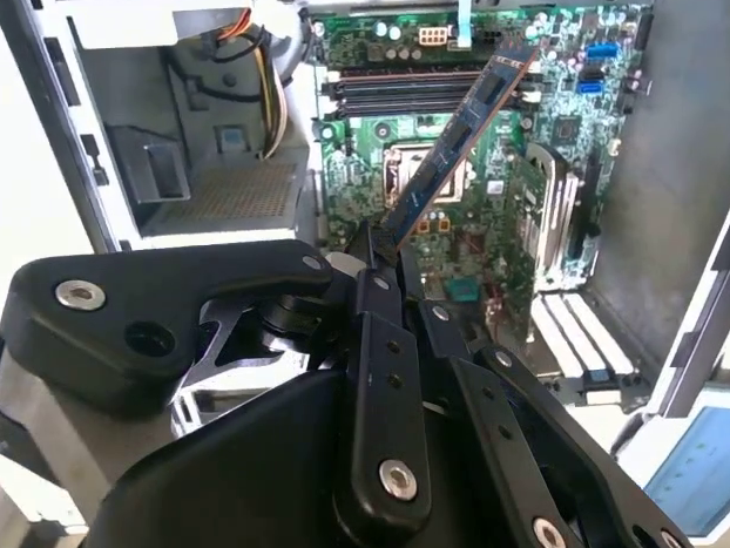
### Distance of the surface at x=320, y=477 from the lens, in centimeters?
Its depth is about 6.7 centimeters.

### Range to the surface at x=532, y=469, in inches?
Estimated at 2.9 inches.

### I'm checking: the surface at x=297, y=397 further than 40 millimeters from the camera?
yes

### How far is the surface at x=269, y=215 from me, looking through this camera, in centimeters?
Roughly 26.3 centimeters from the viewpoint.

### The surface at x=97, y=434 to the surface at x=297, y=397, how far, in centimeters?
It comes to 3.0 centimeters.

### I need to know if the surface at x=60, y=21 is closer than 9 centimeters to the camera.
no

